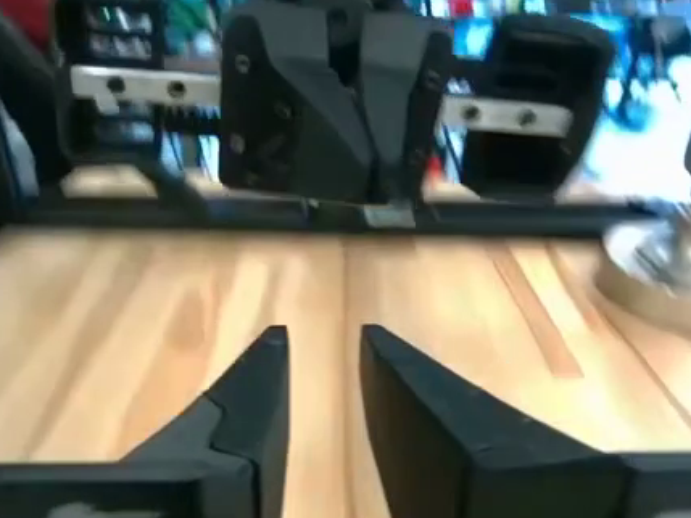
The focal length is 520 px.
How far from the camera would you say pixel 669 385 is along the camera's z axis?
375 mm

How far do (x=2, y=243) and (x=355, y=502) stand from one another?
465mm

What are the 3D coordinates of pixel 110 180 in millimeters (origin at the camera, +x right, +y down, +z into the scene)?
(-300, -100, 638)

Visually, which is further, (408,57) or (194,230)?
(194,230)

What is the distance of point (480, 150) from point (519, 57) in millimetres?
34

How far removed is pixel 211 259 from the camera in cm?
50.6

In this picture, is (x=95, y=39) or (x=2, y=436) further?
(x=2, y=436)

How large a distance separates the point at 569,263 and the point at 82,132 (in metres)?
0.464

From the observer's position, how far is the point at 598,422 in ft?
1.123

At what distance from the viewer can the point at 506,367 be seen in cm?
38.4

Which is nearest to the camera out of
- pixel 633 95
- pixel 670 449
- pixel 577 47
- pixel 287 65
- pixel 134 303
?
pixel 287 65

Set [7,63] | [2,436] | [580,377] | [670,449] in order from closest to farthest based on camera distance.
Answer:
[2,436]
[670,449]
[580,377]
[7,63]

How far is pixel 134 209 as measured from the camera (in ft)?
1.828

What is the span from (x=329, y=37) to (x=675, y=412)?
0.328 metres

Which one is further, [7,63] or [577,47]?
[7,63]

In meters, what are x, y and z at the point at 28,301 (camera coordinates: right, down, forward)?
(-0.277, 0.037, 0.428)

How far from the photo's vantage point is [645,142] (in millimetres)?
3579

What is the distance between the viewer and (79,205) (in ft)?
1.848

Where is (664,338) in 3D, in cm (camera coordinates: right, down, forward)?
(23.8, 6.0, 42.2)

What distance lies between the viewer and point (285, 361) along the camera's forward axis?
0.085m

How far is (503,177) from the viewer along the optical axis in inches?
8.22

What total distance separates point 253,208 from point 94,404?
0.935ft

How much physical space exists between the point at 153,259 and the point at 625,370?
40.8cm
